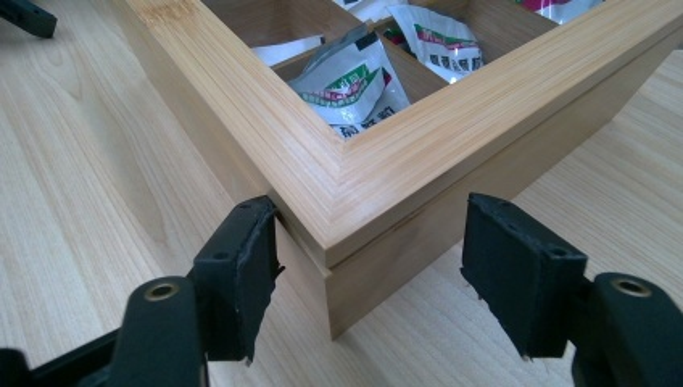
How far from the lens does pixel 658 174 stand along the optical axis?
0.203 meters

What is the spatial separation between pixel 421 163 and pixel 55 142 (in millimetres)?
237

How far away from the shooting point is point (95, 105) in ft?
0.777

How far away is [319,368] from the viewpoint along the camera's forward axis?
0.145 meters

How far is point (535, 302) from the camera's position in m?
0.069

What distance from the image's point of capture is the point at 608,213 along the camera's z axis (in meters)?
0.188

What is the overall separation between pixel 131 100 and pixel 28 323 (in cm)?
14.8

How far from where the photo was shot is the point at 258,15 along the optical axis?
189 mm

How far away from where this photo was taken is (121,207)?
0.190 m

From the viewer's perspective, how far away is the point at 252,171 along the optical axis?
8.7cm

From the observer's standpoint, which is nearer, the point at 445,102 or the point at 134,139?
the point at 445,102

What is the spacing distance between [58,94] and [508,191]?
0.975ft

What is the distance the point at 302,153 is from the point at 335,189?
1.5 cm

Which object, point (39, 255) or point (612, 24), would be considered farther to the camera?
point (39, 255)

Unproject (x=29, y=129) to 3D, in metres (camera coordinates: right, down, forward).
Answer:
(-0.201, -0.042, 0.224)

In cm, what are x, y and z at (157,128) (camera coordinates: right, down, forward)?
(-11.8, -4.3, 22.4)

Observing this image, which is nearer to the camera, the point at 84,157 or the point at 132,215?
the point at 132,215
